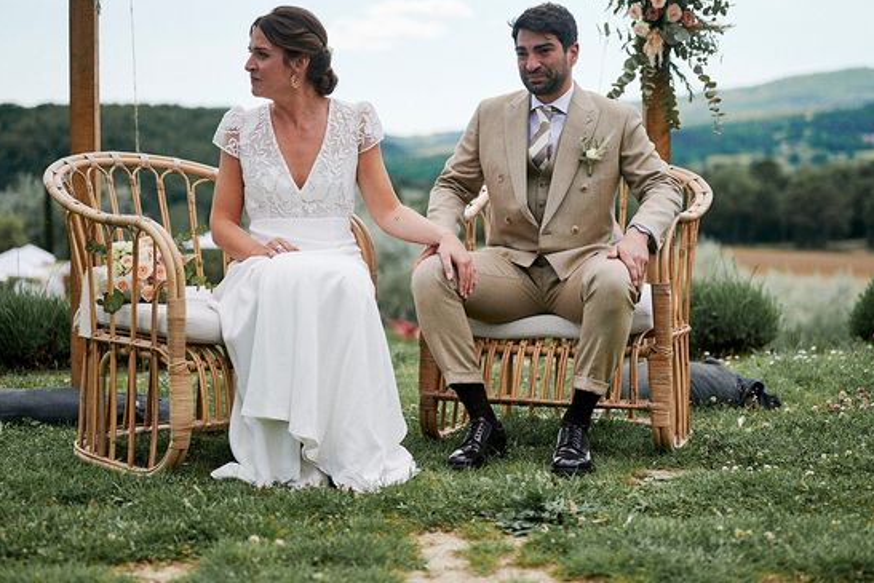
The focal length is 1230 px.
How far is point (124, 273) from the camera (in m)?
4.512
